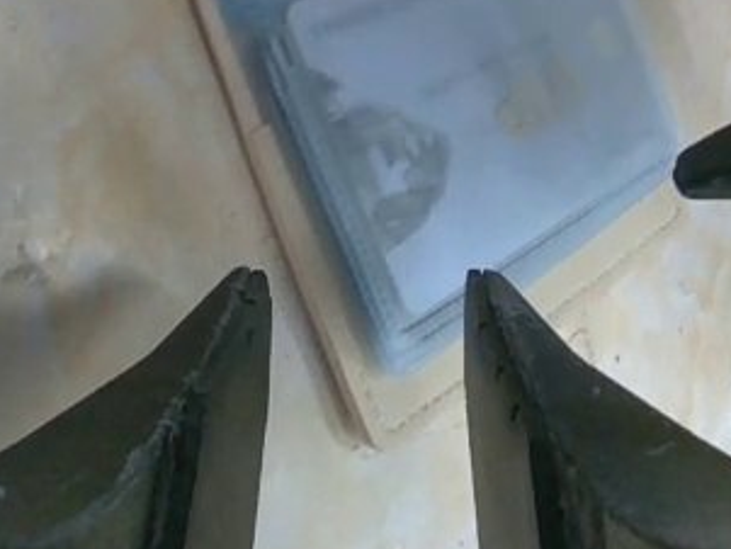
The point at (321, 81) appears at a camera distance of 16.5 cm.
Of the point at (707, 159) and the point at (83, 246), the one farther from the camera is the point at (707, 159).
The z-distance from the camera to the point at (698, 477) is 7.9 cm.
Depth-wise, of the point at (630, 414) and the point at (76, 112), the nearer is the point at (630, 414).
Looking through the camera, the point at (239, 122) is about 16.7 cm away.
distance from the point at (239, 122) to the point at (83, 246) is roughly 3.3 cm
